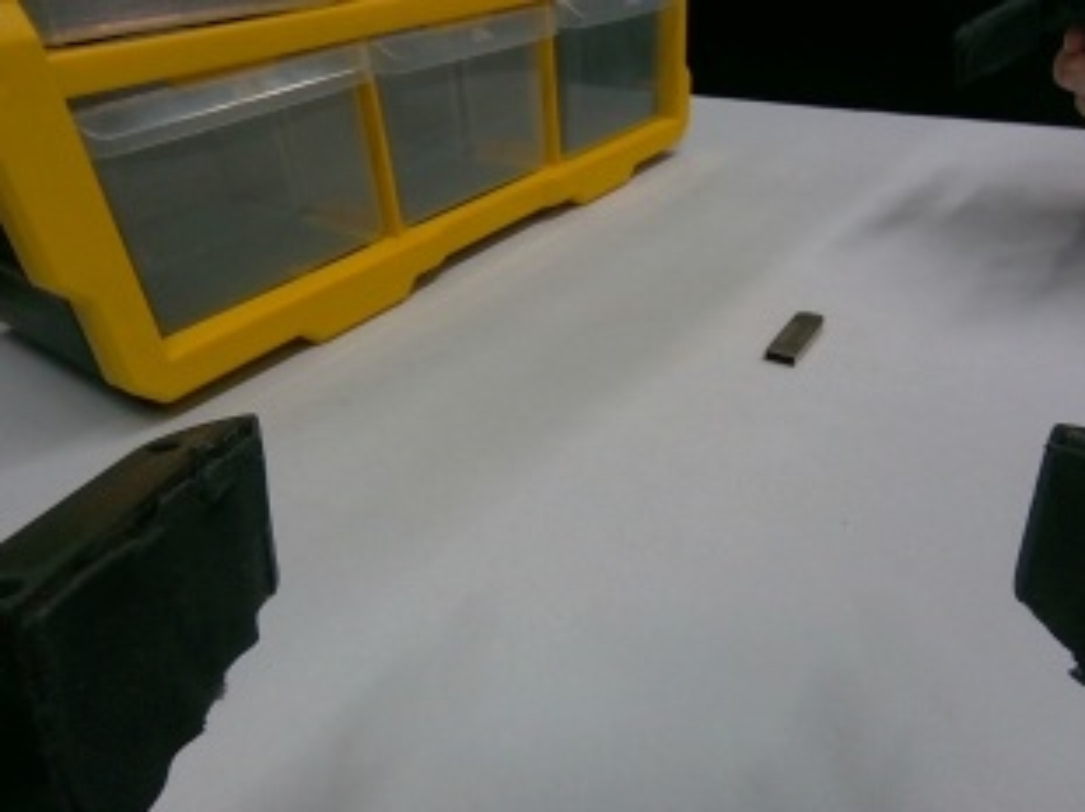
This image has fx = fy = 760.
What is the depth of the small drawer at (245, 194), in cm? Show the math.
Physical size ≈ 7.8 cm
Opposite edges: (217, 79), (269, 289)
Size in pixels = √((269 - 217)² + (289 - 79)²) = 216 px
Distance from the camera = focal length × physical size / size in pixels = 760 × 7.8 / 216 = 27.4 cm
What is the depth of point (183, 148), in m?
0.256
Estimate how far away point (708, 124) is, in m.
0.580
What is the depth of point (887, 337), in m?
0.299
